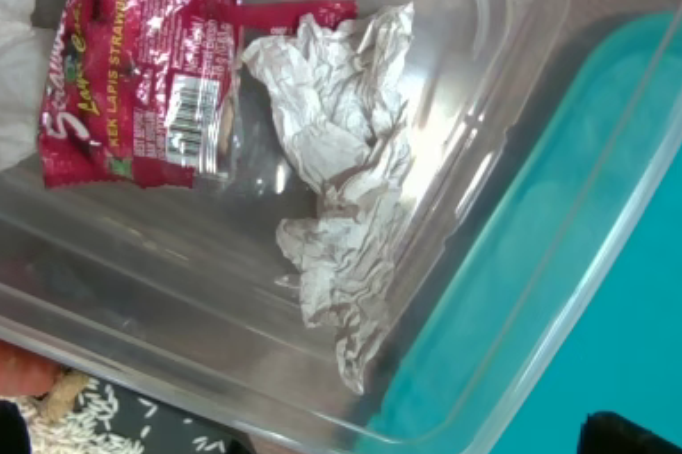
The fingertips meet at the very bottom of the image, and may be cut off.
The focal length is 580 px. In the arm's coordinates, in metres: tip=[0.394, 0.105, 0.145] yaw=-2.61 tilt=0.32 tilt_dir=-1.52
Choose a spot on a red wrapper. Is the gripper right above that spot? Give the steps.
Red wrapper: at (138, 105)
Going straight down, the gripper lands at: (248, 250)
Gap right in the image ~ -0.040 m
Gap up in the image ~ 0.057 m
Image right, in the arm's axes = (cos(yaw), sin(yaw)) = (cos(-2.61), sin(-2.61)) = (-0.862, -0.507)
Image up, in the arm's axes = (-sin(yaw), cos(yaw)) = (0.507, -0.862)
Move = gap right * image right + gap up * image up = -0.040 * (-0.862, -0.507) + 0.057 * (0.507, -0.862) = (0.063, -0.029) m
Target = tip + move = (0.394, 0.105) + (0.063, -0.029) = (0.457, 0.076) m
Length of the move = sqrt(0.063**2 + (-0.029)**2) = 0.069 m
Lined up (within 0.02 m)? 0.069 >= 0.02, so no
